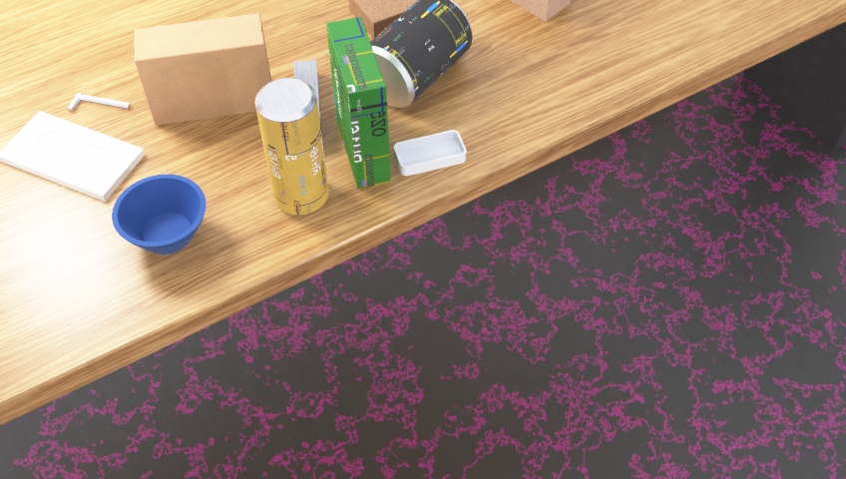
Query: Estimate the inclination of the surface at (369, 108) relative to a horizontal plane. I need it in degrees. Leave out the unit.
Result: 90
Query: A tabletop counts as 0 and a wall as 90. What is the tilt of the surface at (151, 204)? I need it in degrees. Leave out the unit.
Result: 62
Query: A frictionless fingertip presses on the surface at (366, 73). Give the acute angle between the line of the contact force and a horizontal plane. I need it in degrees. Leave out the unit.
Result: 90
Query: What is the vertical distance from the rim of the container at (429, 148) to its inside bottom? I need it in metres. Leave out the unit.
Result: 0.011
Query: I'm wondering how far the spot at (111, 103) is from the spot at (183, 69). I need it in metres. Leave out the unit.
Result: 0.114
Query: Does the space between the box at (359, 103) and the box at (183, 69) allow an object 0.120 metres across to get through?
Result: Nope.
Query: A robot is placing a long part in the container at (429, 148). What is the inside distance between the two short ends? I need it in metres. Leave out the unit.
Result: 0.064
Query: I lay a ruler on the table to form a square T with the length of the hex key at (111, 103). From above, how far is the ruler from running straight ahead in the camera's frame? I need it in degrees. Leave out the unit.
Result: 14
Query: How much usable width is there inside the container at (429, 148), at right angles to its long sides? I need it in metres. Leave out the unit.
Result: 0.031
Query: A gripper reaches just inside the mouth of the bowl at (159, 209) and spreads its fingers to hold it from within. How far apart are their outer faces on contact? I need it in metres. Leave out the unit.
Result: 0.075
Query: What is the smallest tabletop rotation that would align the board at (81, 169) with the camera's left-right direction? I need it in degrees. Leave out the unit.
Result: 25
